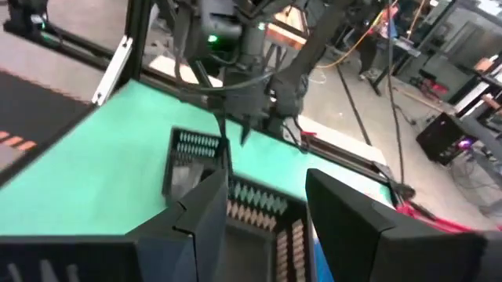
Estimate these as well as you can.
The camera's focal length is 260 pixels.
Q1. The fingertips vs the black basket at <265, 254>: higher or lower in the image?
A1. higher

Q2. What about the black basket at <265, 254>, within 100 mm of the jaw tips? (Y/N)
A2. N

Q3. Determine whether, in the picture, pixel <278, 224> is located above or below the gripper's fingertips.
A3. below

